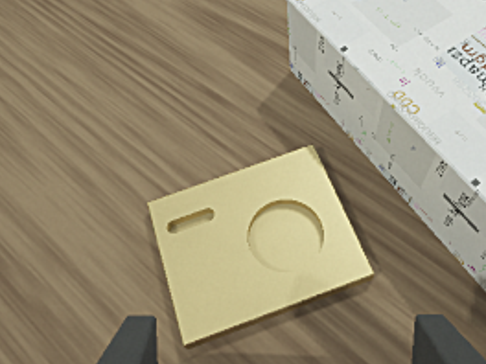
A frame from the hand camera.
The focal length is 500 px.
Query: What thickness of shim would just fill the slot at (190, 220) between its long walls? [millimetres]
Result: About 6 mm.
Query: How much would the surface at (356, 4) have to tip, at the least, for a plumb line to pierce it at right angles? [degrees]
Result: About 0 degrees.
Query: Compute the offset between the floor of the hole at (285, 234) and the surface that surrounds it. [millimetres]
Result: About 5 mm.
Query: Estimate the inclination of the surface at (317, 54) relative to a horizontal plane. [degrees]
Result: About 90 degrees.
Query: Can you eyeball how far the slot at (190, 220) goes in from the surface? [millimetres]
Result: About 6 mm.
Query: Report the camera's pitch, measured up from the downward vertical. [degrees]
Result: About 26 degrees.
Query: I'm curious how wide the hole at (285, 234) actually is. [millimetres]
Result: About 33 mm.
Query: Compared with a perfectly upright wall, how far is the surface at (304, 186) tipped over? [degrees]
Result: About 90 degrees.
